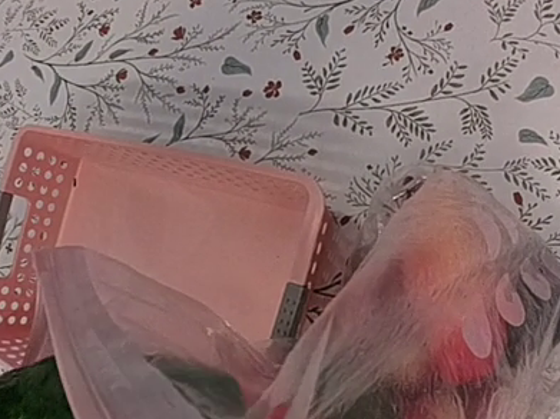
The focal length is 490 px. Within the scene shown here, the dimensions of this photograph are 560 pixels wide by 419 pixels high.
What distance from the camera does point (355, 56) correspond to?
390 millimetres

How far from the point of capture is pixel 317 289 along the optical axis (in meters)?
0.363

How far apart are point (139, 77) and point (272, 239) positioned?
222mm

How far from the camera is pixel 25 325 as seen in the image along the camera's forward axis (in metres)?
0.425

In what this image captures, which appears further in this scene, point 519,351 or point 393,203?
point 393,203

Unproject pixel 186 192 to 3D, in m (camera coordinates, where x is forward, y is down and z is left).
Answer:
(0.414, -0.015, 0.080)

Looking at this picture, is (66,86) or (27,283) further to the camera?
(66,86)

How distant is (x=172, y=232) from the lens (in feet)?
1.352

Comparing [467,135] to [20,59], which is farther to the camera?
[20,59]

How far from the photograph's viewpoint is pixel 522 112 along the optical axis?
0.336 meters

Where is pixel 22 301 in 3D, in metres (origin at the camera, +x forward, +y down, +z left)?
(0.424, 0.089, 0.250)

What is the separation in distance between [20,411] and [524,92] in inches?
14.70

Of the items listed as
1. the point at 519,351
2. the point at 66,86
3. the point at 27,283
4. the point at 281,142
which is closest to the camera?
the point at 519,351

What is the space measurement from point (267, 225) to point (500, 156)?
0.188m

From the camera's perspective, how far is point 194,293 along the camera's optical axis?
1.292 feet

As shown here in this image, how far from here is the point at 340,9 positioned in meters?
0.403

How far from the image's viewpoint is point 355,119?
1.246ft

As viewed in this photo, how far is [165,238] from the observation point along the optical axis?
414 mm

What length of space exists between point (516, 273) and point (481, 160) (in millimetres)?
114

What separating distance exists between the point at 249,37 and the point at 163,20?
10.6 centimetres

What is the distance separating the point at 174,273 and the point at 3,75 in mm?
386

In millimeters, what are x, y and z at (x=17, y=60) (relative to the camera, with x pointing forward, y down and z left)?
(545, -194, 334)

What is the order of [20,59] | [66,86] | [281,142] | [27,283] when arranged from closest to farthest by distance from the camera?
[281,142]
[27,283]
[66,86]
[20,59]
